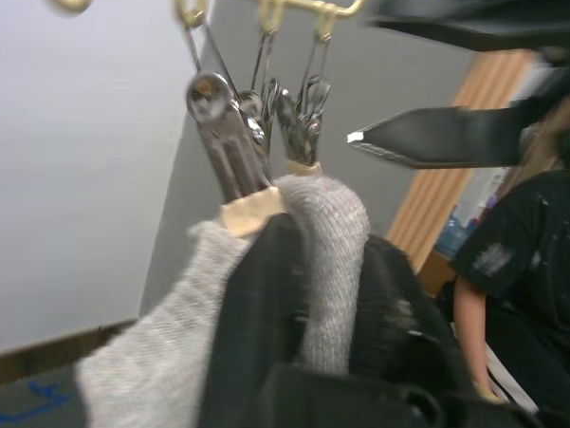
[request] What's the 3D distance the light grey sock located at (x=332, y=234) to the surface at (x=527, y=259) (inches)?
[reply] roughly 36.4 inches
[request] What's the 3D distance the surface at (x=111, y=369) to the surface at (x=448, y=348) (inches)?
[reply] roughly 3.0 inches
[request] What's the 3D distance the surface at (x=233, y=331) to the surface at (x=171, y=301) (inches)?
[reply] roughly 1.6 inches
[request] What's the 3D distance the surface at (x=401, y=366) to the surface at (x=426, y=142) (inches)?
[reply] roughly 4.2 inches
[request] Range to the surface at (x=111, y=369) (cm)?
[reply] roughly 9.0 centimetres
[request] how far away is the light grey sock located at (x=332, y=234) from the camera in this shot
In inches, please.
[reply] roughly 3.2 inches
